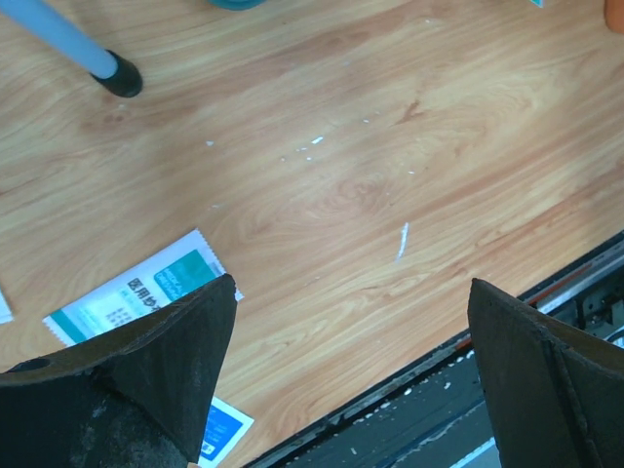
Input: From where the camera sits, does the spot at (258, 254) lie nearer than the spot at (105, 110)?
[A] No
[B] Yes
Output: [A]
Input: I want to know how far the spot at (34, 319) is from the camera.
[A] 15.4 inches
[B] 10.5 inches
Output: [B]
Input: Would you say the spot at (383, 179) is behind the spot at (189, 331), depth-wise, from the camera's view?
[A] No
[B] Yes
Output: [B]
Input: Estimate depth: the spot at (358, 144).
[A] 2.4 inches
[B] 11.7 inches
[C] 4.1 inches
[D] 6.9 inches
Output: [B]
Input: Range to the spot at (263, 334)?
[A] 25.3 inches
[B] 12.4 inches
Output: [B]
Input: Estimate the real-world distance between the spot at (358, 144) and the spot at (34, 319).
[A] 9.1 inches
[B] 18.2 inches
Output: [A]
